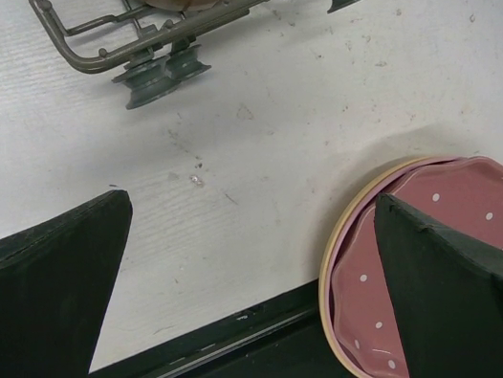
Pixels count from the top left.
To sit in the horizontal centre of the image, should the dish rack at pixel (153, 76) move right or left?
right
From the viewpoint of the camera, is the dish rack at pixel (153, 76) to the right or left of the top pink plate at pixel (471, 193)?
left
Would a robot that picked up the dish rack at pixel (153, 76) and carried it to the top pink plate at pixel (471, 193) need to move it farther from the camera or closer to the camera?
farther
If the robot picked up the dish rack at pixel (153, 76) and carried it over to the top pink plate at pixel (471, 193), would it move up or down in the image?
down
